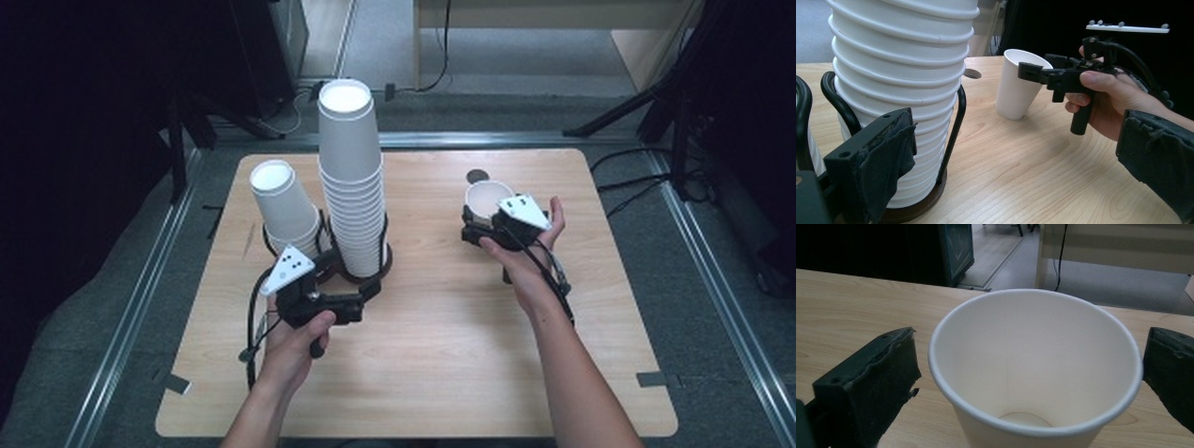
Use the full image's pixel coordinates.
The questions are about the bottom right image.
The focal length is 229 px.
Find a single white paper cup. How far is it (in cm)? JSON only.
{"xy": [1034, 373], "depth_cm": 15.6}
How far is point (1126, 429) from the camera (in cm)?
18.0
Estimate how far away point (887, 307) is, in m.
0.325
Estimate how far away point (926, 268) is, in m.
1.437
